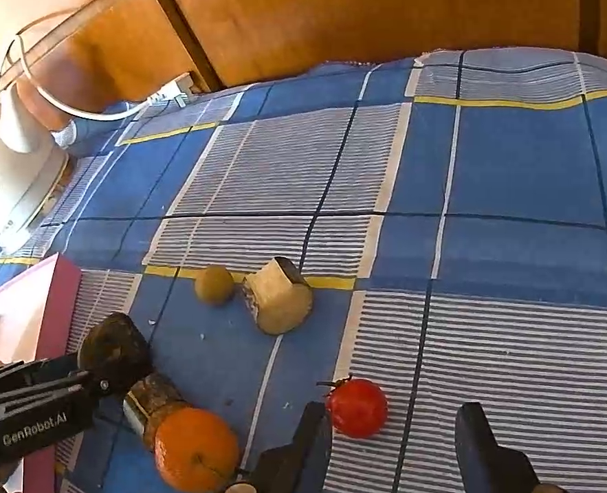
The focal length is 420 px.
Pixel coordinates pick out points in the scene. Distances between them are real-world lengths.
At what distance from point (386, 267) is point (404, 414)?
3.15 inches

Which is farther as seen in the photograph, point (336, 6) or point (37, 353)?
point (336, 6)

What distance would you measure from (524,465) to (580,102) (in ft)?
0.85

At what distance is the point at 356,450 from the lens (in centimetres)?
17.3

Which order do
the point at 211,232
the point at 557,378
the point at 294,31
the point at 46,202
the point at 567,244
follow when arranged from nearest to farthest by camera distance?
the point at 557,378 → the point at 567,244 → the point at 211,232 → the point at 294,31 → the point at 46,202

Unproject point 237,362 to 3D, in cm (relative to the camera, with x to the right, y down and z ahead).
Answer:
(-3.8, 6.2, 22.7)

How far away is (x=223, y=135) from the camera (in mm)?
371

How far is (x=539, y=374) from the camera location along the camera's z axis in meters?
0.16

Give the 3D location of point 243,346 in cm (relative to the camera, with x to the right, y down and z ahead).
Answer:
(-3.5, 5.5, 23.1)

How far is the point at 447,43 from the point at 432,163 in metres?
0.16

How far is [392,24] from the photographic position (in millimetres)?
342

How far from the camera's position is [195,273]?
0.28 m

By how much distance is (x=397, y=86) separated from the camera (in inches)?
12.34

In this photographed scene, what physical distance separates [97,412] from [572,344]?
0.936 feet

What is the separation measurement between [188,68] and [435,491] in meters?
0.47

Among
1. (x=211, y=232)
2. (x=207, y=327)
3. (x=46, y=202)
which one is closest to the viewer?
(x=207, y=327)

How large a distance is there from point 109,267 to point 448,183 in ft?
0.87

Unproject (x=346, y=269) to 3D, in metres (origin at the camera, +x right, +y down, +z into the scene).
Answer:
(0.024, 0.013, 0.234)

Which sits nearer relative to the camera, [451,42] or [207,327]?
[207,327]

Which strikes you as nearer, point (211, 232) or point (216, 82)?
point (211, 232)

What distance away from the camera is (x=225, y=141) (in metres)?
0.36

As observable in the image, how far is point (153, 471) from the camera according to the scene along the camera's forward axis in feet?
0.67

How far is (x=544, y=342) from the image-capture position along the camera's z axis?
0.17m
